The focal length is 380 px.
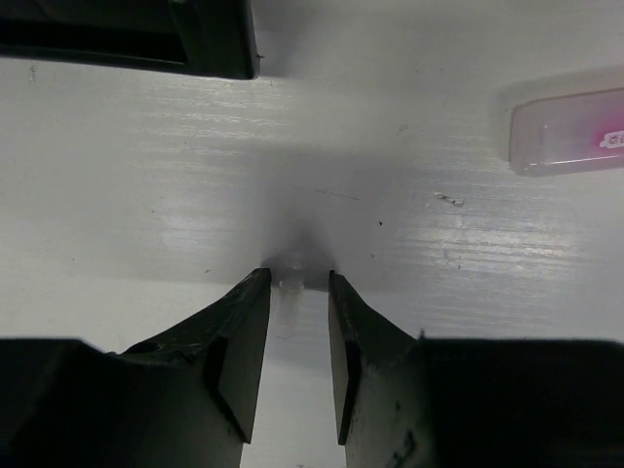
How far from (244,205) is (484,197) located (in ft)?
0.278

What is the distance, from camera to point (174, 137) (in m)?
0.128

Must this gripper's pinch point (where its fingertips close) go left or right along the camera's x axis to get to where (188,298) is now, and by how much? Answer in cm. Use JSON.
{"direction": "left", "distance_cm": 4.4}

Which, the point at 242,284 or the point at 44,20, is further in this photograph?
the point at 242,284

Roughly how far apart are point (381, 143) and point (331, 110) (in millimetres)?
20

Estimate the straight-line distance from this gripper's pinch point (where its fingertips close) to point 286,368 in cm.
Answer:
4.7

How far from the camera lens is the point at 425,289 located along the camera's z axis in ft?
0.495

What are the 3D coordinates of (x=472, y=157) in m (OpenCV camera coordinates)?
(0.054, -0.027, 0.128)

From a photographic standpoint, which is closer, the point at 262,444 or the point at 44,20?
the point at 44,20

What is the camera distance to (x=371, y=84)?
119 mm

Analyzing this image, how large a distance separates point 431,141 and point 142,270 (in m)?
0.117

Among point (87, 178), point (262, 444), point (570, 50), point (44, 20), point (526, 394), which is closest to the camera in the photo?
point (526, 394)

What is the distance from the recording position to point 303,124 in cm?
12.5

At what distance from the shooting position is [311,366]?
16.9cm

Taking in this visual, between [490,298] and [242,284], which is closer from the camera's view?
[242,284]

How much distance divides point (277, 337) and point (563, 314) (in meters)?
0.118

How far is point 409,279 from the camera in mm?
149

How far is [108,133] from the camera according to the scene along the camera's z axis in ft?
0.417

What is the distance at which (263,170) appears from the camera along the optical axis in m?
0.132

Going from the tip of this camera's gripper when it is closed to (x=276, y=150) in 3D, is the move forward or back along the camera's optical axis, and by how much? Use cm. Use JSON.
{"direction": "back", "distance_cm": 2.1}

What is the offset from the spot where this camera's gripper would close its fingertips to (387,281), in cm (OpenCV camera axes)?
(3.6, 0.0, 0.0)

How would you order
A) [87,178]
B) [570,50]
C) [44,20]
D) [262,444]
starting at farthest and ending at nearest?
[262,444] > [87,178] > [570,50] > [44,20]

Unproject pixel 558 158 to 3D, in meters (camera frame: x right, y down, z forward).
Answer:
(0.076, -0.024, 0.117)

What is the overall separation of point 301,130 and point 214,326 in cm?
6.9

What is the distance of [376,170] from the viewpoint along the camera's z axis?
0.131 metres

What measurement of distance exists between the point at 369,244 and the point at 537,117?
6.7cm

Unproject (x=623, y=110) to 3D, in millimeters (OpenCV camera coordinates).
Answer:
(90, -37, 110)
